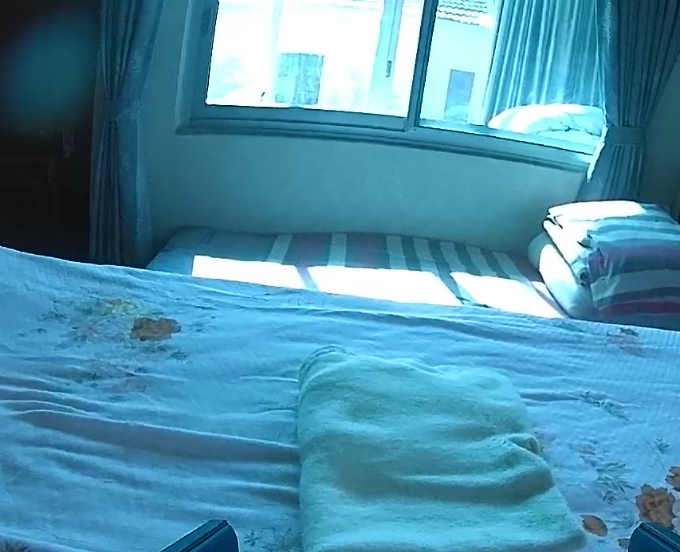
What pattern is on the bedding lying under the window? striped
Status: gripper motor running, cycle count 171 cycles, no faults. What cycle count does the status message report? 171 cycles
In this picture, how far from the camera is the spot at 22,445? 1.4 ft
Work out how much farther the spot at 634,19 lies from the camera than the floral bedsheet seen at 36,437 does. 4.8 ft
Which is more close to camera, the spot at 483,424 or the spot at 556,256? the spot at 483,424
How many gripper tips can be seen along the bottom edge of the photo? two
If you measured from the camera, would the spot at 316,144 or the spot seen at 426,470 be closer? the spot seen at 426,470
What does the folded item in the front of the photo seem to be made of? It seems to be made of soft, fuzzy fabric.
